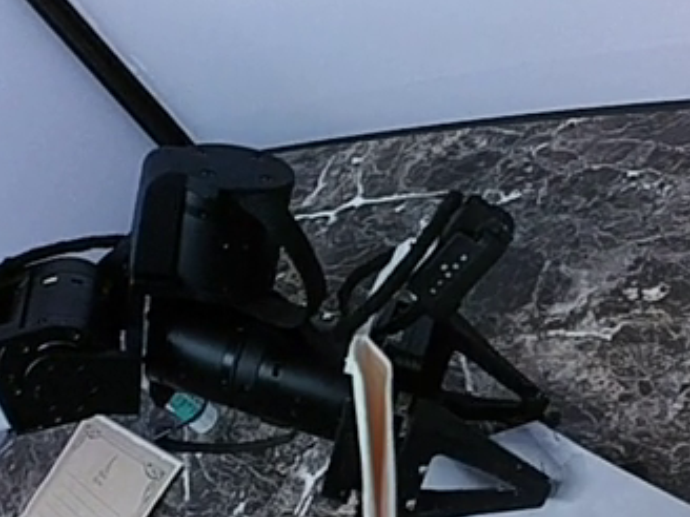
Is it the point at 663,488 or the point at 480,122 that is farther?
the point at 480,122

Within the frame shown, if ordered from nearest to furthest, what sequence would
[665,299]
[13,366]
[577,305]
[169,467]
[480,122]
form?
[13,366] → [665,299] → [577,305] → [169,467] → [480,122]

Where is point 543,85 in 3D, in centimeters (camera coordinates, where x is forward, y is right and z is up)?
(58.0, 16.6, 14.7)

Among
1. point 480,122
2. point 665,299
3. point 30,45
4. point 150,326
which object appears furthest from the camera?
point 30,45

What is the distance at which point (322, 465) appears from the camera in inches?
17.75

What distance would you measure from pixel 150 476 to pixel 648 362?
386 millimetres

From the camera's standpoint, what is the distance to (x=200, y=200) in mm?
305

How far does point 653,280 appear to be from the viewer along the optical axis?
0.40 metres

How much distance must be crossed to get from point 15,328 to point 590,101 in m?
0.47

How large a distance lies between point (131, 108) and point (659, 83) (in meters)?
0.66

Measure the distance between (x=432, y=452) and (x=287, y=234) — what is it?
0.385ft

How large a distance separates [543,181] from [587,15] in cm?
13.3

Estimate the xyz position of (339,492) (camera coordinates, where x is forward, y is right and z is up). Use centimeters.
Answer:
(32.5, -0.3, -10.9)

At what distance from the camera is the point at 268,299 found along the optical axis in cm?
33.7

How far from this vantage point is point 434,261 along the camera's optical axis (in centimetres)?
30.1

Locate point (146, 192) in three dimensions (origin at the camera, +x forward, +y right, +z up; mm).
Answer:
(305, -86, 29)

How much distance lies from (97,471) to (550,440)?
1.378 feet

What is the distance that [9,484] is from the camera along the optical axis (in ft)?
2.22

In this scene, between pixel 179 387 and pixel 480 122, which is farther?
pixel 480 122

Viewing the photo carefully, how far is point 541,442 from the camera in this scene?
0.34 m

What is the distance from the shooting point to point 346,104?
0.74m

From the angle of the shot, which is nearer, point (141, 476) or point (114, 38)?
point (141, 476)

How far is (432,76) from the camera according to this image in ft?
2.11
